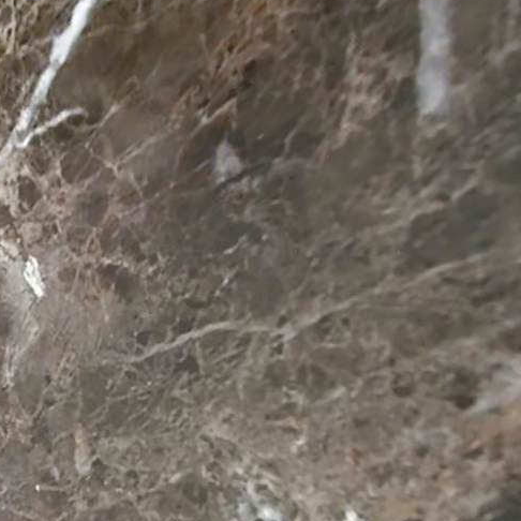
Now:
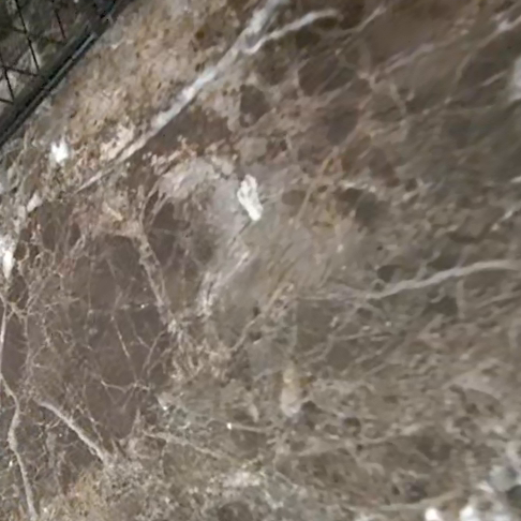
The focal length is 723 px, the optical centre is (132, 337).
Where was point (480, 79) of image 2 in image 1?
[193, 166]
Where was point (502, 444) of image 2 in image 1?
[243, 483]
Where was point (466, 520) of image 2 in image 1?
out of view
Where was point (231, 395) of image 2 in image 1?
[36, 458]
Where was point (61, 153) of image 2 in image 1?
out of view
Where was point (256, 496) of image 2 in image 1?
out of view
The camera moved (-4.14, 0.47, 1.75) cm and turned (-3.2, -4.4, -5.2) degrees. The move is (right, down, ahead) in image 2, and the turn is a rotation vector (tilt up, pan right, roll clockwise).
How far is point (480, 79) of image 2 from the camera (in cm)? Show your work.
In image 1: (193, 166)
Lens distortion: small, but non-square pixels can throw off triangulation
Estimated depth: about 15.2 cm
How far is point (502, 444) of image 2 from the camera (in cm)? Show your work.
In image 1: (243, 483)
Lens distortion: small, but non-square pixels can throw off triangulation
Estimated depth: about 15.3 cm
